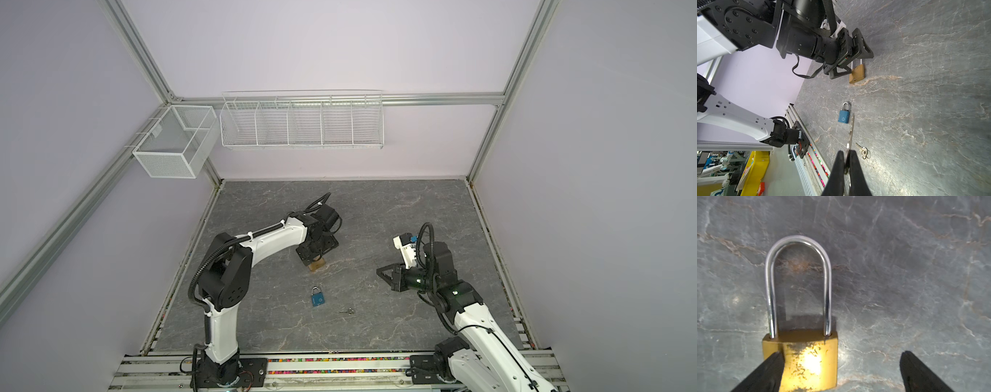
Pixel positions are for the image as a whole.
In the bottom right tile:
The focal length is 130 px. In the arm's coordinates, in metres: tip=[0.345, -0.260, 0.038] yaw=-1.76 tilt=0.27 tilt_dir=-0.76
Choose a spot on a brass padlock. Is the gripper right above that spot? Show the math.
Brass padlock: pixel (809, 365)
Spot straight below the gripper: (835, 350)
Error right in the picture ~ -0.021 m
Error up in the picture ~ -0.008 m
Picture right, in the arm's axes = (cos(yaw), sin(yaw)) = (cos(-1.76), sin(-1.76)) = (-0.188, -0.982)
Picture up, in the arm's axes = (-sin(yaw), cos(yaw)) = (0.982, -0.188)
Move = error right * picture right + error up * picture up = -0.021 * (-0.188, -0.982) + (-0.008) * (0.982, -0.188) = (-0.004, 0.022) m
New position = tip + move = (0.345, -0.260) + (-0.004, 0.022) = (0.341, -0.238) m
Length of the move = sqrt((-0.004)**2 + 0.022**2) = 0.022 m
Lined up (within 0.02 m)? 0.022 >= 0.02, so no
